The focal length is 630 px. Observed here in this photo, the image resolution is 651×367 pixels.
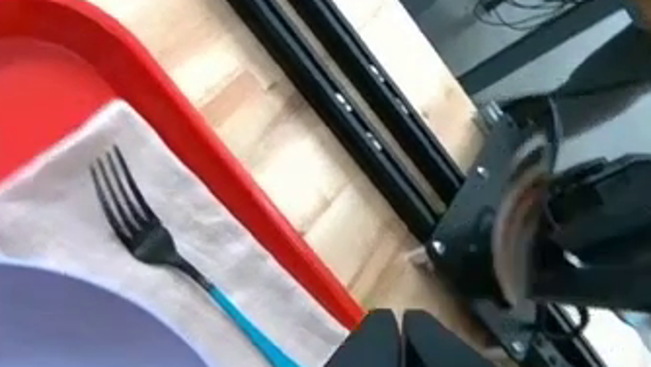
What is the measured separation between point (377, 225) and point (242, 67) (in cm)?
14.9

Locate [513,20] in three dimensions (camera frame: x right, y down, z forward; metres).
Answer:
(0.750, -0.645, 2.539)

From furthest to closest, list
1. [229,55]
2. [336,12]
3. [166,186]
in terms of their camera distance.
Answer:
[336,12] → [229,55] → [166,186]

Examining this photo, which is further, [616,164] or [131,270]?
[616,164]

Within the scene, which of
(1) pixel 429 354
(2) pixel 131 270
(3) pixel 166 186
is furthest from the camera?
(3) pixel 166 186

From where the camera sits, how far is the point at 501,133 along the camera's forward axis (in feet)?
1.950

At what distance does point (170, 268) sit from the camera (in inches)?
13.57

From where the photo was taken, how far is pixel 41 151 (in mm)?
328

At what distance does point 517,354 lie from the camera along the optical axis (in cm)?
48.2

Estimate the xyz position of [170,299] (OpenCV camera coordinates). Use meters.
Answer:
(-0.083, 0.062, 0.338)

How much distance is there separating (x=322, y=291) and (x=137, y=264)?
0.115m

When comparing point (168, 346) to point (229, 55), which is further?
point (229, 55)

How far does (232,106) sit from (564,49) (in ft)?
4.510

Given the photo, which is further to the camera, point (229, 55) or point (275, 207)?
point (229, 55)

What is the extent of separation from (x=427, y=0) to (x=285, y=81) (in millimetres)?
1838

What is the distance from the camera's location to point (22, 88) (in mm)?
335

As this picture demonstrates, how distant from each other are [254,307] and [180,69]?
160 mm

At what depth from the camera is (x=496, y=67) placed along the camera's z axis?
63.73 inches

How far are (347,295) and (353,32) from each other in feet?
0.700

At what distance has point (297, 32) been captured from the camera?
46.3 centimetres

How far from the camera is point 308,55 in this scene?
46.4cm

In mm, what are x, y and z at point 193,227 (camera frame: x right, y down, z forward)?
(-75, 25, 363)

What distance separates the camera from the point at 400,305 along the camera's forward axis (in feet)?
1.491
